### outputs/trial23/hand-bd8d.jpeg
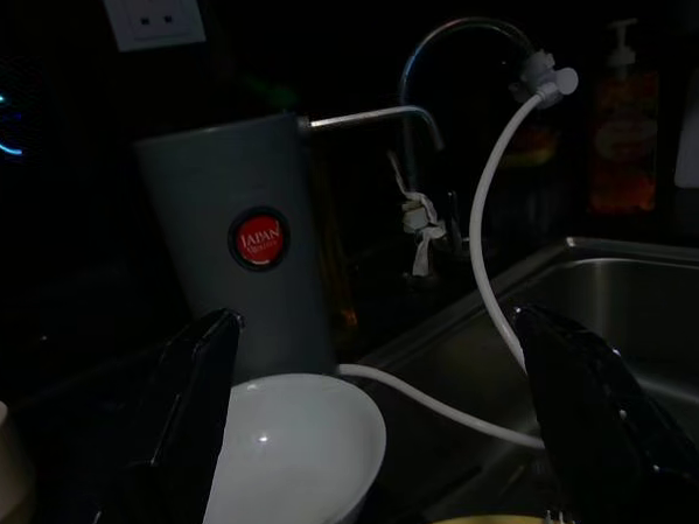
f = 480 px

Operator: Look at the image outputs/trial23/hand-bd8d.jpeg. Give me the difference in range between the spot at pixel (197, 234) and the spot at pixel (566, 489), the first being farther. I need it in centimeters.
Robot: 26.8 centimeters
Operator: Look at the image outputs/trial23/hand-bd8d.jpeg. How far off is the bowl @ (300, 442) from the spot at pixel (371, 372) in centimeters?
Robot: 15.7 centimeters
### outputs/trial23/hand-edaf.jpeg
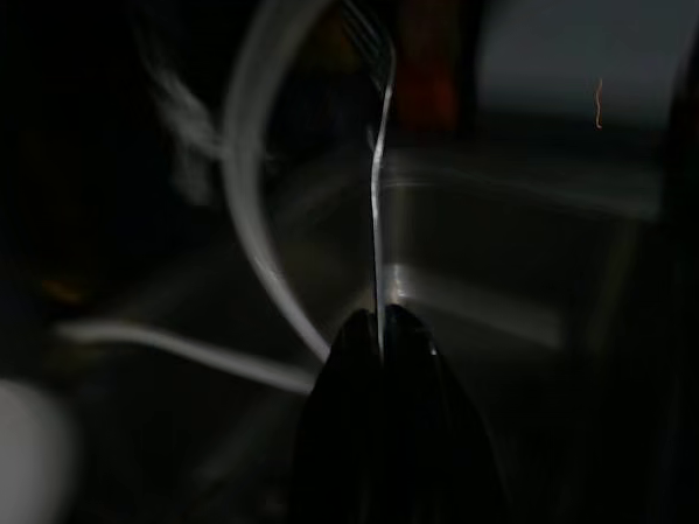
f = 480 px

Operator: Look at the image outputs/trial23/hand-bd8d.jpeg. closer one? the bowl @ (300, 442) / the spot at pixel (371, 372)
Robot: the bowl @ (300, 442)
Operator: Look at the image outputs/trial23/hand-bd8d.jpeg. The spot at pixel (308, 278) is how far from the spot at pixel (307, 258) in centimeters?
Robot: 1.7 centimeters
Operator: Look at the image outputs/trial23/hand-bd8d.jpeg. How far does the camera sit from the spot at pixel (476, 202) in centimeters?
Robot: 47.7 centimeters
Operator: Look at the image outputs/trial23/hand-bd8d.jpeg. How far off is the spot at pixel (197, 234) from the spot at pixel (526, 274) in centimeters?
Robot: 47.5 centimeters
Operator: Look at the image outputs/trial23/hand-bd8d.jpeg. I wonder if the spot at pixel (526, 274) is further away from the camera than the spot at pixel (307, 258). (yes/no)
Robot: yes
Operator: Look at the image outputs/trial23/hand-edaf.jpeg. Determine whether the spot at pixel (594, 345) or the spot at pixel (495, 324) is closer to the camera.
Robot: the spot at pixel (594, 345)
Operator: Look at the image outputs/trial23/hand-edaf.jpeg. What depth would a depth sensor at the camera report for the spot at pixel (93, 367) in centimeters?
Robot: 34.5 centimeters
